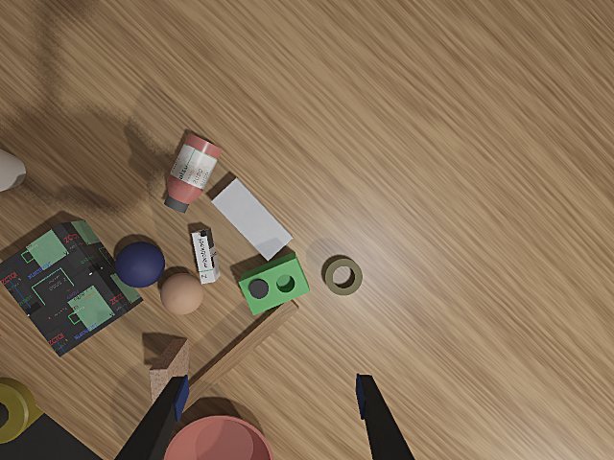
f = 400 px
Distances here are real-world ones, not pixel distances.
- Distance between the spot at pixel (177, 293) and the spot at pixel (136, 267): 0.060 m
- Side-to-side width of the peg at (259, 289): 0.024 m
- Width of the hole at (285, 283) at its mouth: 0.024 m
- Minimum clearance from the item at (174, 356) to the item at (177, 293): 0.045 m
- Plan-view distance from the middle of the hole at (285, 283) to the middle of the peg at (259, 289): 0.035 m
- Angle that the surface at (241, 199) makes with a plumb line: 90°
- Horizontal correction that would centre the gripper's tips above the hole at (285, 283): 0.038 m
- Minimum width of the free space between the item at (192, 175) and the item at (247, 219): 0.019 m
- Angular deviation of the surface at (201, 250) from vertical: 90°
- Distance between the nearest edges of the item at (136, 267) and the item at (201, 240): 0.046 m
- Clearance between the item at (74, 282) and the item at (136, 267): 0.008 m
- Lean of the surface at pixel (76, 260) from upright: 90°
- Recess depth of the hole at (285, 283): 0.023 m
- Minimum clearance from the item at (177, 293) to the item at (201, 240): 0.005 m
